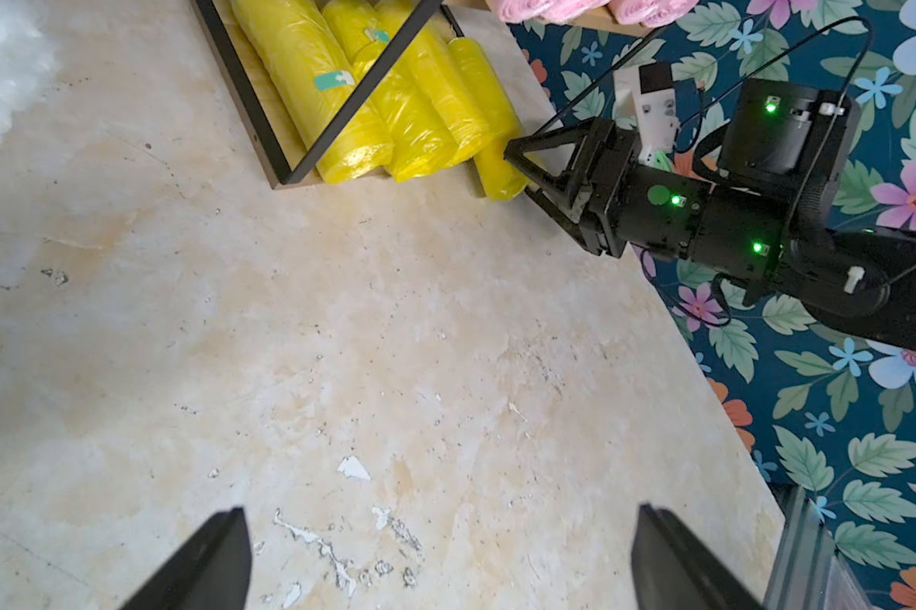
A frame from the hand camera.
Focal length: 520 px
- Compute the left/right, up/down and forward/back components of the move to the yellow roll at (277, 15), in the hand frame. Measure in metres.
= left 0.115, then up 0.057, then forward 0.309
